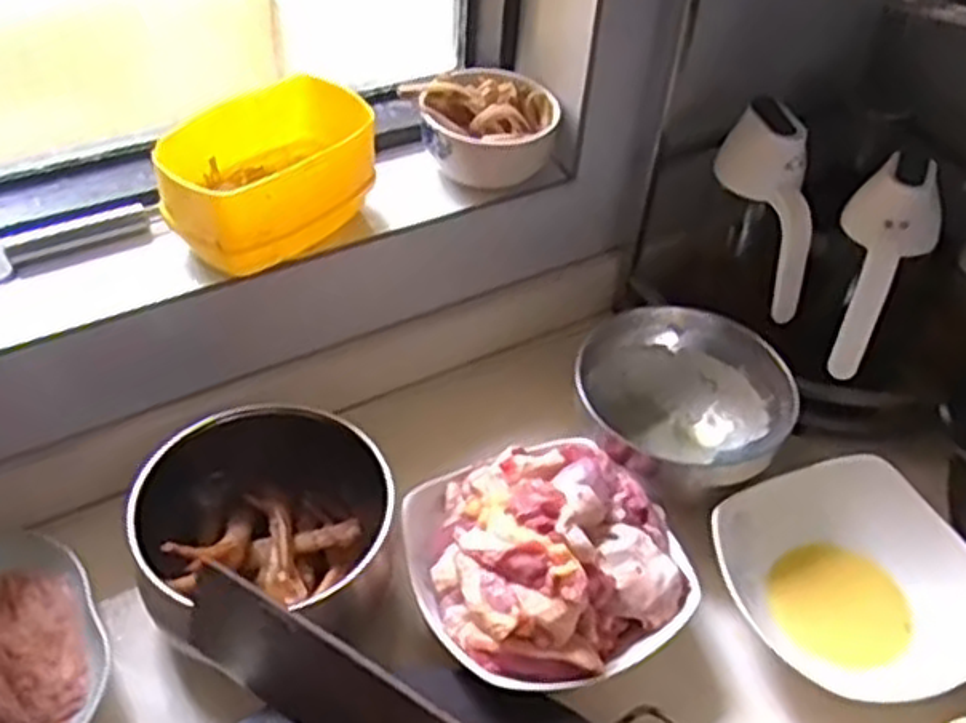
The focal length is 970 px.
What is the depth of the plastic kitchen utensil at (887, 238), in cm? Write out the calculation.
Edge pixels: (939, 189), (826, 369)
Actual span ≈ 15.0 cm
Apparent span = √((939 - 826)² + (369 - 189)²) = 213 px
Distance from the camera = focal length · actual span / apparent span = 970 · 15.0 / 213 = 68.3 cm
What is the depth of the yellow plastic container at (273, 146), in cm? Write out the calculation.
Edge pixels: (161, 217), (374, 129)
Actual span ≈ 15.5 cm
Apparent span = √((374 - 161)² + (217 - 129)²) = 230 px
Distance from the camera = focal length · actual span / apparent span = 970 · 15.5 / 230 = 65.4 cm
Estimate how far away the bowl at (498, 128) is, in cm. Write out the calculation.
Edge pixels: (420, 114), (561, 114)
Actual span ≈ 10.7 cm
Apparent span = 561 - 420 = 141 px
Distance from the camera = focal length · actual span / apparent span = 970 · 10.7 / 141 = 73.6 cm
